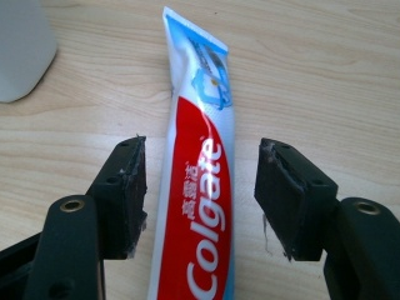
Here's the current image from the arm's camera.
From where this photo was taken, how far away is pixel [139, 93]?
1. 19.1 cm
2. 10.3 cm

1

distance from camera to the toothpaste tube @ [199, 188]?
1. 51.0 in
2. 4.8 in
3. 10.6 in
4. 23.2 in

2

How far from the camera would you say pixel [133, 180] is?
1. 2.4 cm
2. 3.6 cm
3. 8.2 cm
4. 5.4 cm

3

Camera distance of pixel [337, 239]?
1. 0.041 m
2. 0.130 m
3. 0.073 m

3

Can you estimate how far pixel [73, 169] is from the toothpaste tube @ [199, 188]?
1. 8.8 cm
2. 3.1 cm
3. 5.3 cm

1

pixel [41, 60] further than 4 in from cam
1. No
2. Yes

2

